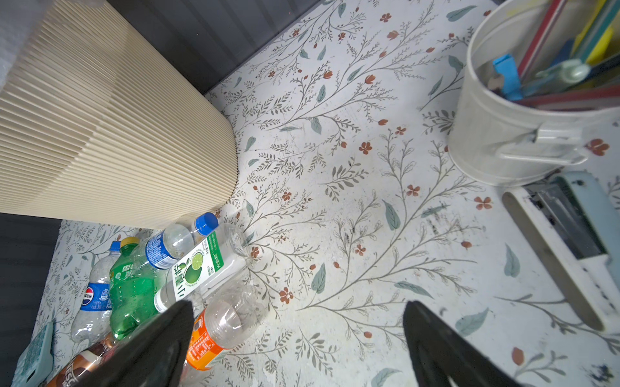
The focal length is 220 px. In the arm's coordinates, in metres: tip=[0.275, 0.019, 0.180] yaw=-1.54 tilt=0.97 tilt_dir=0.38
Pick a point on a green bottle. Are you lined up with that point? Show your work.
Green bottle: pixel (132, 311)
Spot straight below the gripper: (368, 299)
Gap right in the picture: about -0.344 m
Gap up in the picture: about -0.015 m
Picture right, in the arm's axes = (cos(yaw), sin(yaw)) = (cos(-1.54), sin(-1.54)) = (0.031, -1.000)
Picture up, in the arm's axes = (-sin(yaw), cos(yaw)) = (1.000, 0.031)
Move = gap right * picture right + gap up * picture up = -0.344 * (0.031, -1.000) + (-0.015) * (1.000, 0.031) = (-0.026, 0.344) m
Target = tip + move = (0.275, 0.019) + (-0.026, 0.344) = (0.249, 0.363) m
Length of the move = sqrt((-0.026)^2 + 0.344^2) = 0.345 m
Lined up (within 0.02 m)? 0.345 >= 0.02, so no
